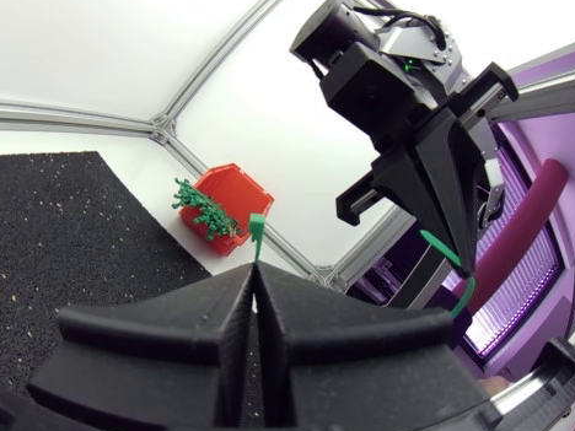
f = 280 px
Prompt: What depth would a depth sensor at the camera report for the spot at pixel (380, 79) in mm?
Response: About 147 millimeters

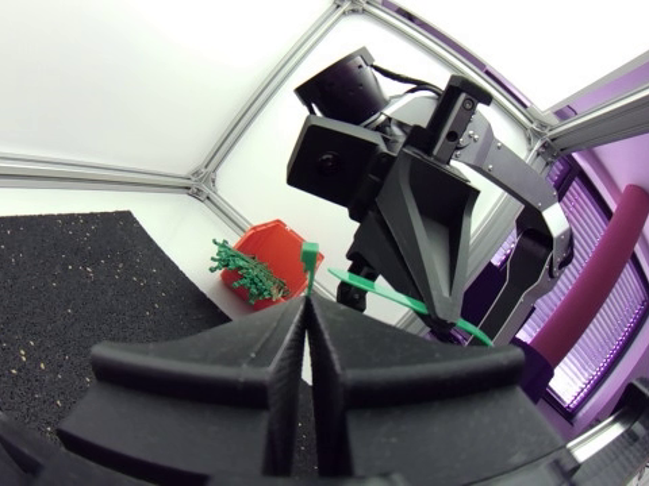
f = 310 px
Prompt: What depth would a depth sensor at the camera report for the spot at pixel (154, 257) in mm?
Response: About 439 millimeters

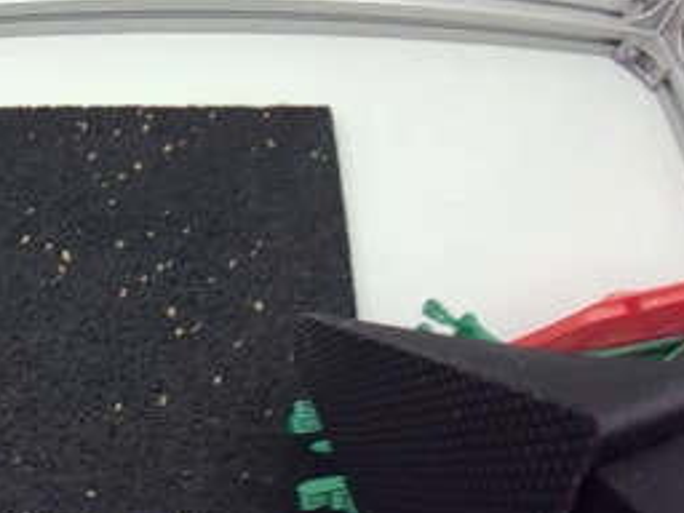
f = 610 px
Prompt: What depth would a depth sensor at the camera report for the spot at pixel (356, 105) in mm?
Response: About 440 millimeters

